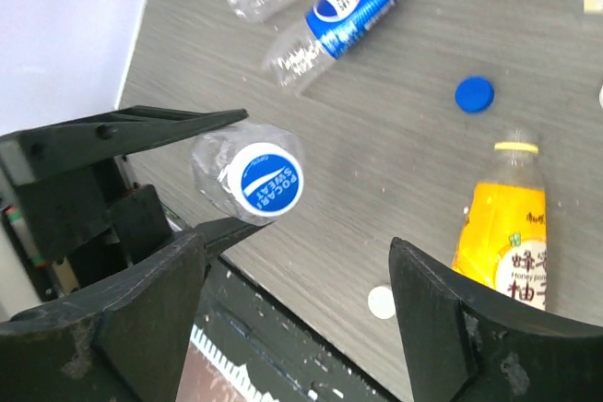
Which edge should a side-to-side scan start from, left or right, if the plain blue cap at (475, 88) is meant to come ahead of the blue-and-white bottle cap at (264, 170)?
right
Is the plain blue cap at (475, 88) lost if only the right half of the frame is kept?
no
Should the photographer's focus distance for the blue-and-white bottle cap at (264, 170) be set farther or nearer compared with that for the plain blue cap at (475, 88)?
nearer
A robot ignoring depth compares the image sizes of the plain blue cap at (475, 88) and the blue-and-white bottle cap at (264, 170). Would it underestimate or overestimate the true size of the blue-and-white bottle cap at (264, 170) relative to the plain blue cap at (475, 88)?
overestimate
